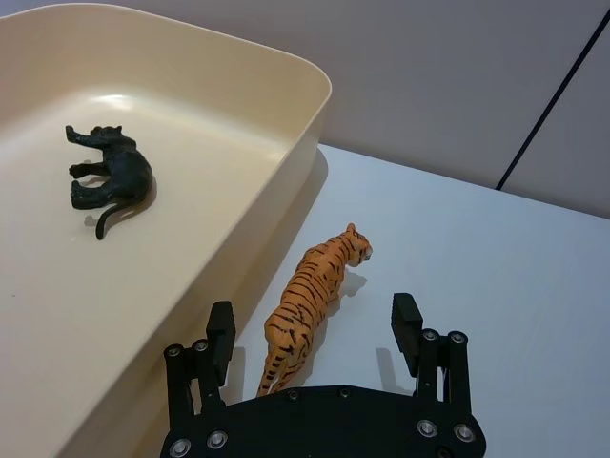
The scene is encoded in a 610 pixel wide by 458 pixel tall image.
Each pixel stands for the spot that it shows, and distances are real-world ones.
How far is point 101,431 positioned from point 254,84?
26.2cm

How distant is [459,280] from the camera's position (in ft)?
0.885

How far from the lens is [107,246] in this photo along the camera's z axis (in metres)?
0.252

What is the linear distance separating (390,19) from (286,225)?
16.6cm

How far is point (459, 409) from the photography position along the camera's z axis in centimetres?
10.9

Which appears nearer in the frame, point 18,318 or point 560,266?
point 18,318

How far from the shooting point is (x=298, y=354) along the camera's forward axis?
16.6 centimetres

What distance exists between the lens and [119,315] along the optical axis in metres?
0.223

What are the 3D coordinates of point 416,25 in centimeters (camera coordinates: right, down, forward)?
(8.0, -14.5, 26.5)

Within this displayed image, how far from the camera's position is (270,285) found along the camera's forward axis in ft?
0.813

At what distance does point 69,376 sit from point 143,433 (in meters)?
0.067

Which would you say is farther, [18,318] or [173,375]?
[18,318]

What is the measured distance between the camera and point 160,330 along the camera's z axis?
15.1cm

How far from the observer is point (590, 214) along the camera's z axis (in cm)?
33.3

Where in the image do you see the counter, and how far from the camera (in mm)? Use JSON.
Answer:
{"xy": [497, 286], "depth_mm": 269}

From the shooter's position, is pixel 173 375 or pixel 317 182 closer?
pixel 173 375

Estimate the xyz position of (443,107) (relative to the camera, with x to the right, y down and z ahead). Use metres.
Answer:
(0.113, -0.099, 0.302)

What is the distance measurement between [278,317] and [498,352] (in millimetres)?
154
